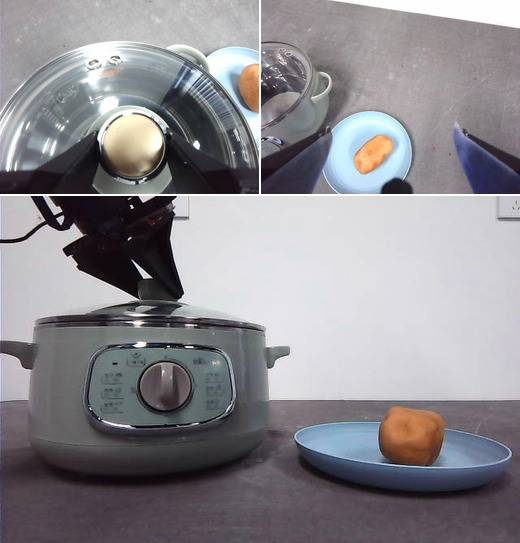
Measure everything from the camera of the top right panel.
Relative to the gripper's fingertips, the potato at column 373, row 154 is positioned 1.6 in left, 6.8 in down and 7.5 in forward.
Moving straight along its axis, the tool tip reaches the level of the plate at column 346, row 137 after 10.3 in.
The sideways correction needed to align the end effector with the steamer at column 305, row 113 is 7.1 in left.
Pointing the fingers straight at the plate at column 346, row 137 calls for a shift of 4.5 in left and 7.2 in down.
